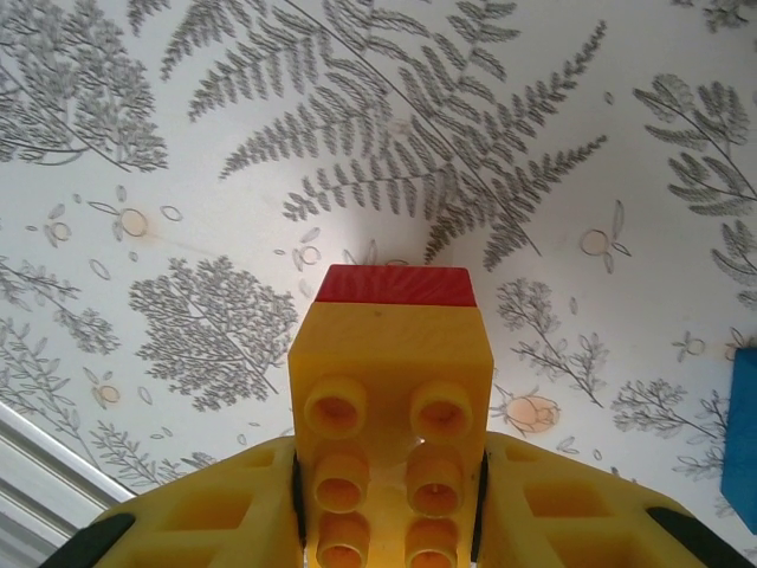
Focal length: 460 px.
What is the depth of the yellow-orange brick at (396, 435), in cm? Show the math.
True span ≈ 3.2 cm
Edge pixels: (296, 435), (484, 435)
Span in pixels = 484 - 296 = 188 px
Depth = focal length · true span / span in pixels = 460 · 3.2 / 188 = 7.8 cm
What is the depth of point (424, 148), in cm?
13.2
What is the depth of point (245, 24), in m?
0.12
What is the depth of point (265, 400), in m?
0.17
